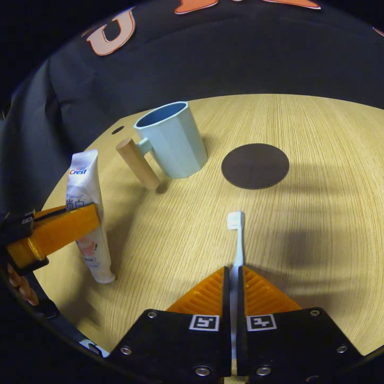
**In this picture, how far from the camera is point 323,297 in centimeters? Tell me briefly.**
Its depth is about 8.0 centimetres.

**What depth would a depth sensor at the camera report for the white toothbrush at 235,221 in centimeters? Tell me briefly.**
I'd estimate 15.8 centimetres.

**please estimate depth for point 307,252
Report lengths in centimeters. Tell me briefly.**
Depth: 11.2 centimetres.

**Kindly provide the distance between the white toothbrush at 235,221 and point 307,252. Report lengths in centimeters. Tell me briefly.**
Best guess: 7.6 centimetres.

